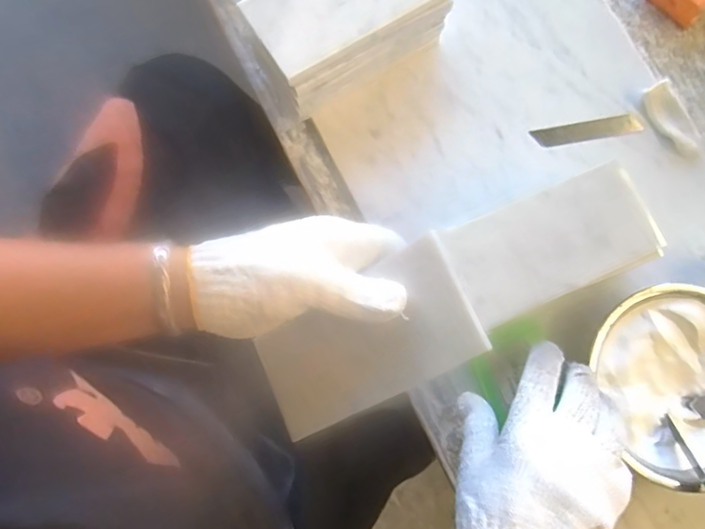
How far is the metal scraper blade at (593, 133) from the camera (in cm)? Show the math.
Endpoints: (535, 141), (641, 122)
Real size ≈ 10.1 cm
Apparent size = √((641 - 535)² + (141 - 122)²) = 108 px
Focal length ≈ 510 px
Depth = focal length · real size / apparent size = 510 · 10.1 / 108 = 47.7 cm
